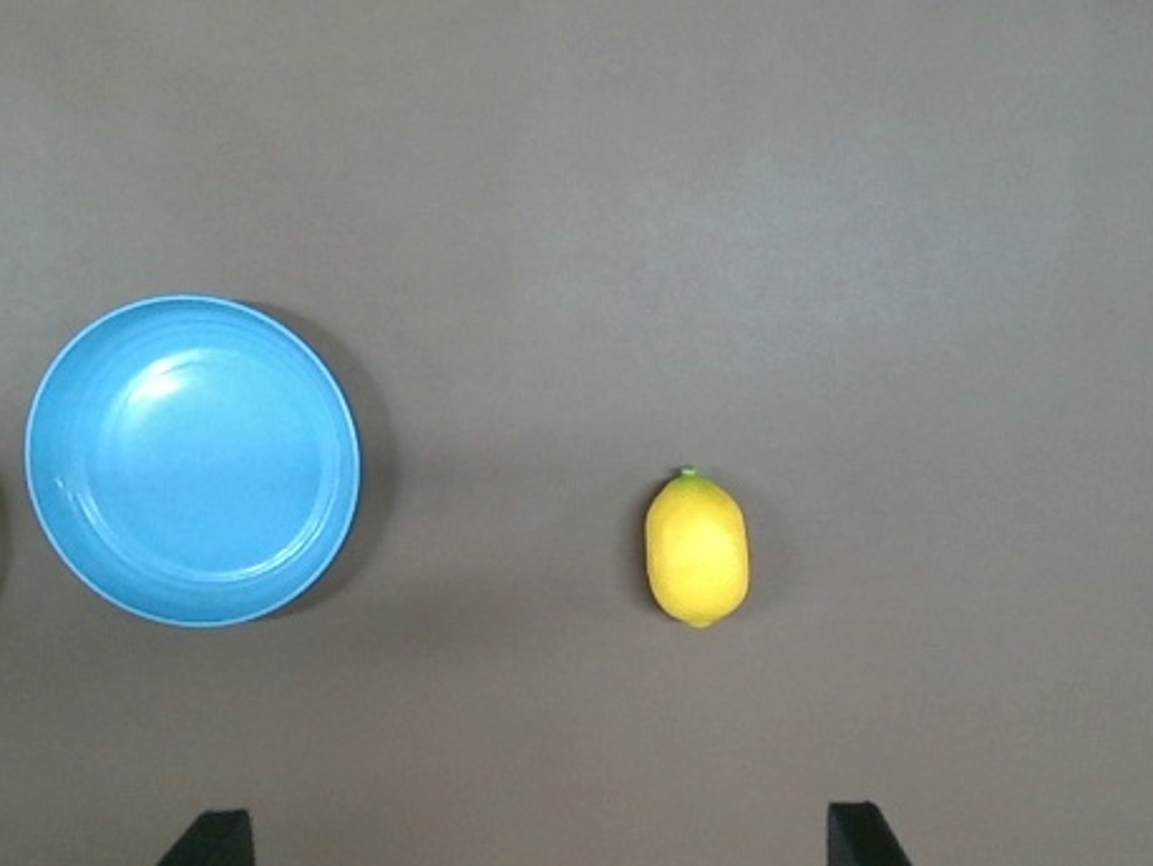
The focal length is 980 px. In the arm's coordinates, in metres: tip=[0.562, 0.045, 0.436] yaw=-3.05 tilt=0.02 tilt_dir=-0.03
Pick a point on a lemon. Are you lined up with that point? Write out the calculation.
Lemon: pixel (693, 517)
Where the gripper would land: (595, 478)
Gap right in the image: about 0.057 m
Gap up in the image: about -0.015 m
Image right, in the arm's axes = (cos(yaw), sin(yaw)) = (cos(-3.05), sin(-3.05)) = (-0.996, -0.091)
Image up, in the arm's axes = (-sin(yaw), cos(yaw)) = (0.091, -0.996)
Move = gap right * image right + gap up * image up = 0.057 * (-0.996, -0.091) + (-0.015) * (0.091, -0.996) = (-0.058, 0.010) m
New position = tip + move = (0.562, 0.045) + (-0.058, 0.010) = (0.504, 0.055) m
Distance to move = sqrt((-0.058)^2 + 0.010^2) = 0.059 m
Lined up (within 0.02 m)? 0.059 >= 0.02, so no
